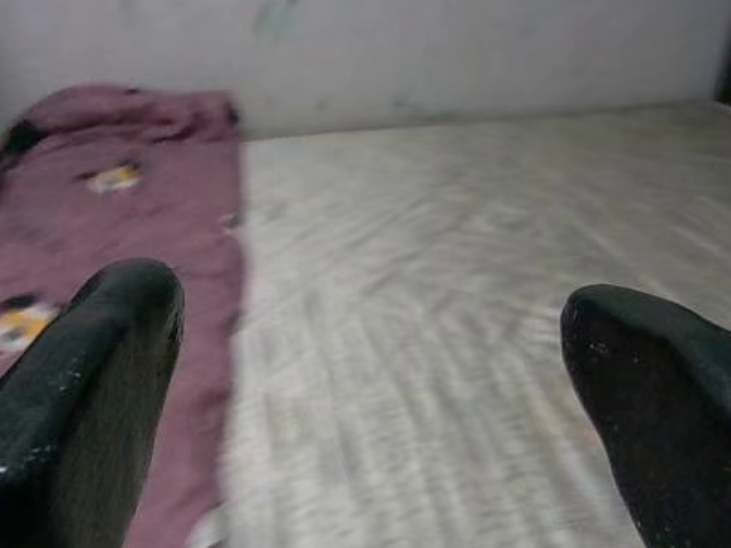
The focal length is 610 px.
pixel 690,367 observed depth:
2.9 in.
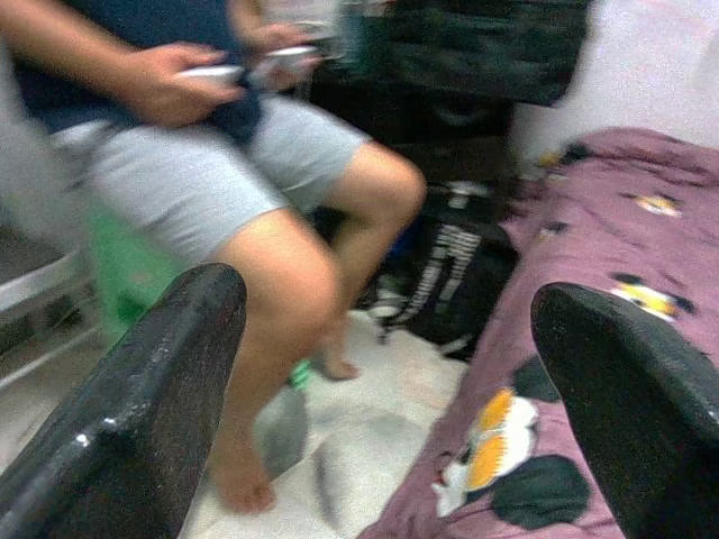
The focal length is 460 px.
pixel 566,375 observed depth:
3.6 in.
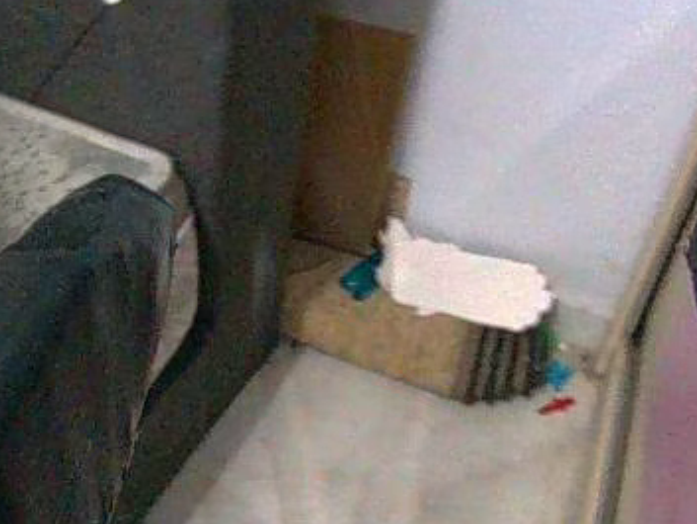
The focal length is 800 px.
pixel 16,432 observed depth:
2.5 in.
